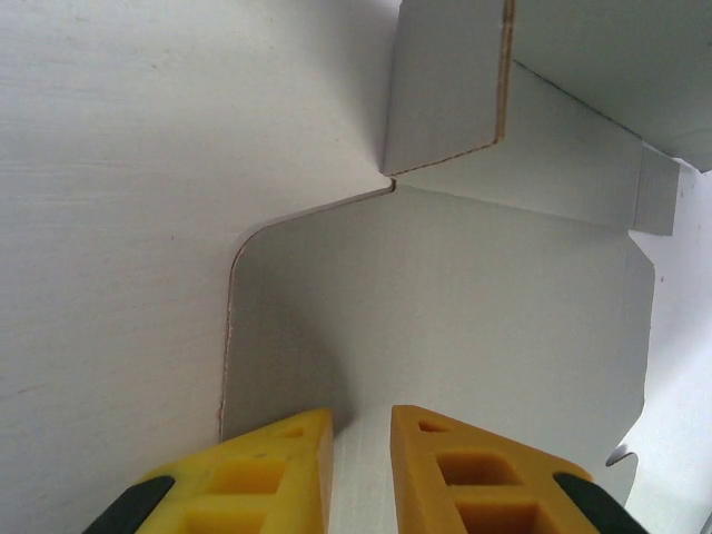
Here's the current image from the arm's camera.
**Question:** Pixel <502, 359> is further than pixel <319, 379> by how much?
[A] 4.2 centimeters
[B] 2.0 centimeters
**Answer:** A

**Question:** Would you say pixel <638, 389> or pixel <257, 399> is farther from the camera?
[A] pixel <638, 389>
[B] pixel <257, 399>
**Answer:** A

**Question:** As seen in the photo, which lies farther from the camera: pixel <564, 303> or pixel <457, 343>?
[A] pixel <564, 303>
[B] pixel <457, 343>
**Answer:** A

